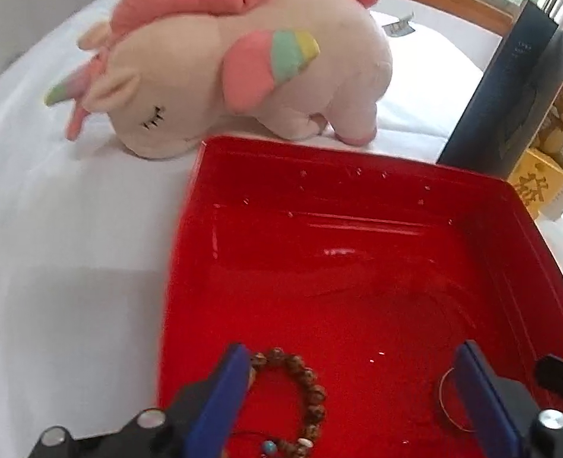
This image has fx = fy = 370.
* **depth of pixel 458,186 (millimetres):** 273
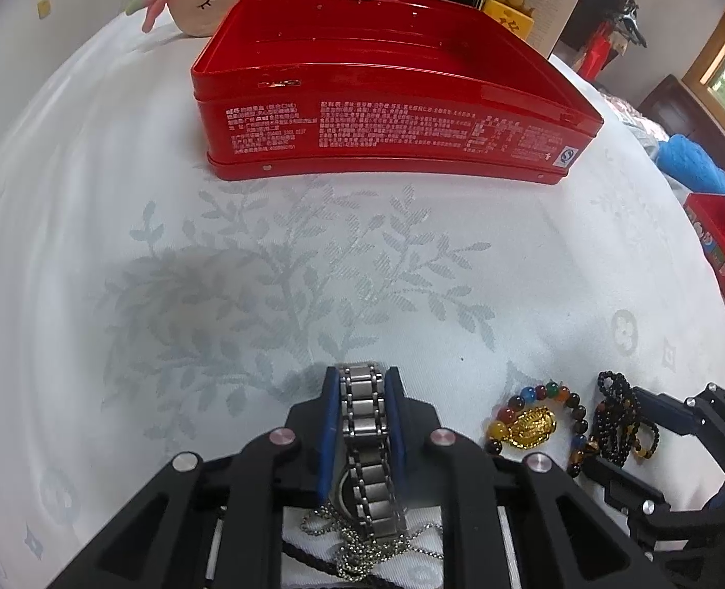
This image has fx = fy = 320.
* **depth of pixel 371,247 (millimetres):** 151
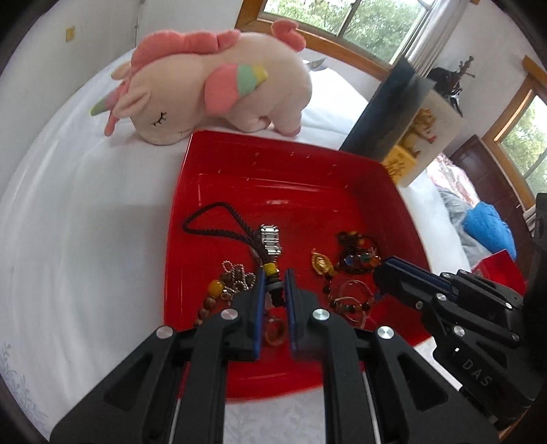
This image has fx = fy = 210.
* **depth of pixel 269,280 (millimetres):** 123
